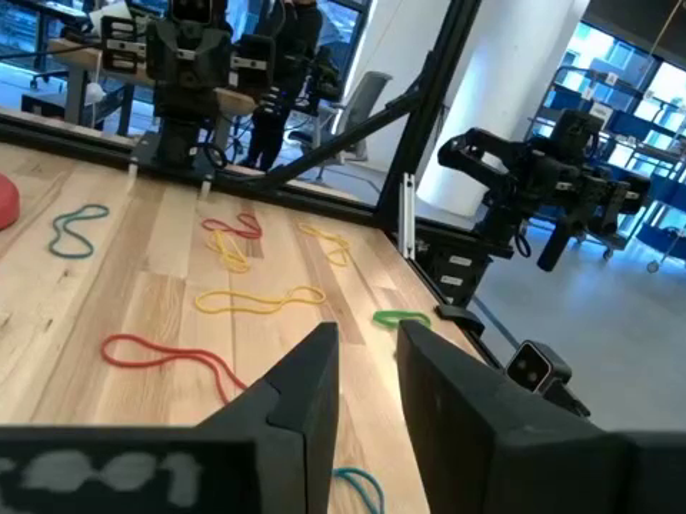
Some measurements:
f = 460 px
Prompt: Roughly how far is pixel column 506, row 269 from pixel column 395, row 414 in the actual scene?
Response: 409.4cm

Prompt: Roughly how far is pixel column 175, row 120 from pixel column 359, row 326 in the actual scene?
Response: 42.6cm

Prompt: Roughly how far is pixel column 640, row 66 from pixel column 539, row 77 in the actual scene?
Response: 158.9cm

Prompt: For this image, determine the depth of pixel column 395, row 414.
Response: 37.3cm

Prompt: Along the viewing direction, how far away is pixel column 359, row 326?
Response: 49.0cm

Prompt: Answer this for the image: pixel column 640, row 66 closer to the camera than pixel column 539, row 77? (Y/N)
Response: N

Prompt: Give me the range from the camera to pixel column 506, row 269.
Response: 421.0cm

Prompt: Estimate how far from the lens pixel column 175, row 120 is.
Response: 67.8cm

